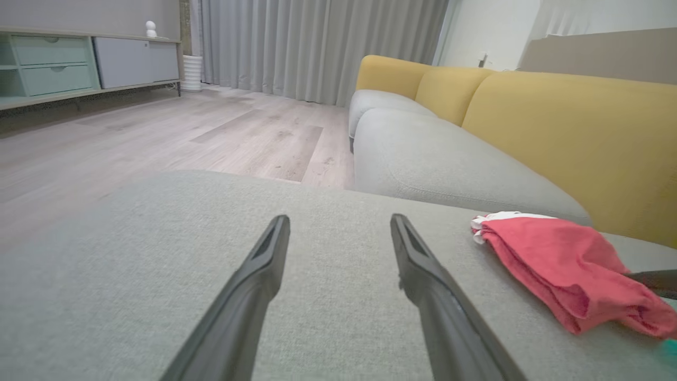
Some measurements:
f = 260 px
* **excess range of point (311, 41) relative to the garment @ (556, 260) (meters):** 2.85
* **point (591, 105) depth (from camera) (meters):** 0.74
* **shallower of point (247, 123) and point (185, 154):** point (185, 154)
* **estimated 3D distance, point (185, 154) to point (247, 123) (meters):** 0.81
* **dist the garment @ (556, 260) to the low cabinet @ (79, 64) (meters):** 2.27
